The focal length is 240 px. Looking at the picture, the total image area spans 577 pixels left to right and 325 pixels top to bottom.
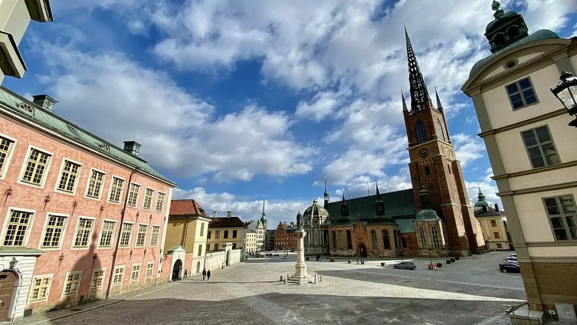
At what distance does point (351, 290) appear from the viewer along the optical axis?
18.9m

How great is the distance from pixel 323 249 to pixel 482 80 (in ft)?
207

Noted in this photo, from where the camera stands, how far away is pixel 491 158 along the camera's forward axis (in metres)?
12.4

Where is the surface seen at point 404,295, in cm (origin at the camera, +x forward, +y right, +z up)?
(1630, 791, -908)

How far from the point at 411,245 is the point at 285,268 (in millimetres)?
29241

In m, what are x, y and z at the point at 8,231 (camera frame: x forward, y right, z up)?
(12.66, -14.77, -3.63)

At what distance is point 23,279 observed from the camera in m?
12.6

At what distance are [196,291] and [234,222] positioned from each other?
33.8 meters

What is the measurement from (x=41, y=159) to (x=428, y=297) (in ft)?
83.8

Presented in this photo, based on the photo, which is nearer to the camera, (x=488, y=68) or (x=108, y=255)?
(x=488, y=68)

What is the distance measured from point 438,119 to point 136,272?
207 feet

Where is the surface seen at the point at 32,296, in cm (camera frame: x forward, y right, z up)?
(1343, -1435, -751)

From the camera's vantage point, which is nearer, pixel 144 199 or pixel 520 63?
pixel 520 63

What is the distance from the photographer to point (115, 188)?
64.1 ft

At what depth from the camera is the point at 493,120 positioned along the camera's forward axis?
12.6 metres

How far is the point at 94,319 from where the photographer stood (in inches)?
518

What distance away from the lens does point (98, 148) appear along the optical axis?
706 inches

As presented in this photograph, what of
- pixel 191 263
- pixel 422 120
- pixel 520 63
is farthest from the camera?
pixel 422 120

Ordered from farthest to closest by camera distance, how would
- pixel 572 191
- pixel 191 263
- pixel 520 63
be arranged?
pixel 191 263
pixel 520 63
pixel 572 191

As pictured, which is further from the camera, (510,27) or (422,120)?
(422,120)

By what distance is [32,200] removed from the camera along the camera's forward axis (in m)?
13.7

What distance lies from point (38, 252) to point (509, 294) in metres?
28.4

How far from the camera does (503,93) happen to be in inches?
492
